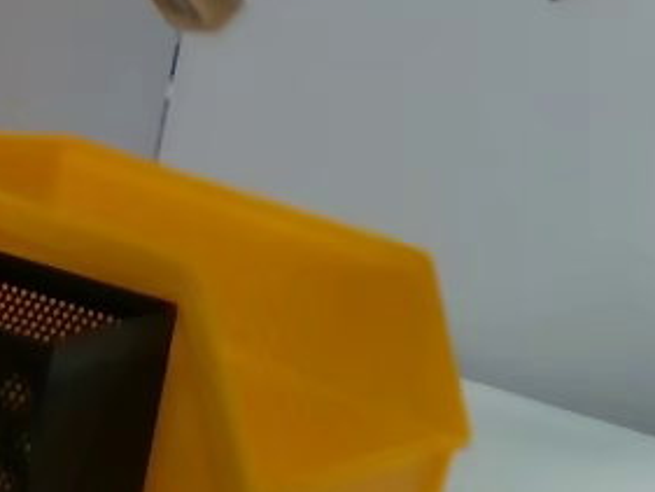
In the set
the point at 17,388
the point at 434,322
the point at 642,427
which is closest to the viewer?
the point at 17,388

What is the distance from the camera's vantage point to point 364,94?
2.874ft

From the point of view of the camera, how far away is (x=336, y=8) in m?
0.875

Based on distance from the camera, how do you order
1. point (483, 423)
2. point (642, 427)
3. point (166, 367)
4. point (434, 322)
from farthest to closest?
point (642, 427) > point (483, 423) > point (434, 322) > point (166, 367)

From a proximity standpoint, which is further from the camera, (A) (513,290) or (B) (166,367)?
(A) (513,290)

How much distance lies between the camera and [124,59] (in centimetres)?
84.0

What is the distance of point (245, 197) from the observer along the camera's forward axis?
0.556 meters

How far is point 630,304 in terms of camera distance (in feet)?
2.785

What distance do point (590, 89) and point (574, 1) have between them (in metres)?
0.051

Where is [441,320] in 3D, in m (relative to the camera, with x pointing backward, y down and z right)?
(-0.510, 0.027, 0.041)

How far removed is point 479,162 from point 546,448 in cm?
20.3

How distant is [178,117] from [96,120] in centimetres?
8.7

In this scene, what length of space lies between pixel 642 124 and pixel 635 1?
70 mm

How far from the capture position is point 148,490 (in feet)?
1.355

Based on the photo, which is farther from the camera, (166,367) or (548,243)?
(548,243)

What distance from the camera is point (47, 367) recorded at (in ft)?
1.097

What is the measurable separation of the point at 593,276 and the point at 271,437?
14.51 inches

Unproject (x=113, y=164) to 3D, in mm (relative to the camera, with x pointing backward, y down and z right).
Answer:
(-584, -33, -88)

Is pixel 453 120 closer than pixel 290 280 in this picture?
No

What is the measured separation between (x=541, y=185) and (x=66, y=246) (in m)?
0.479

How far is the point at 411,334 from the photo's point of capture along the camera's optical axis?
51.1 centimetres

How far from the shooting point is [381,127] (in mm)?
876

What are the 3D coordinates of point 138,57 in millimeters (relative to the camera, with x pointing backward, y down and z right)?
(-859, -112, -113)
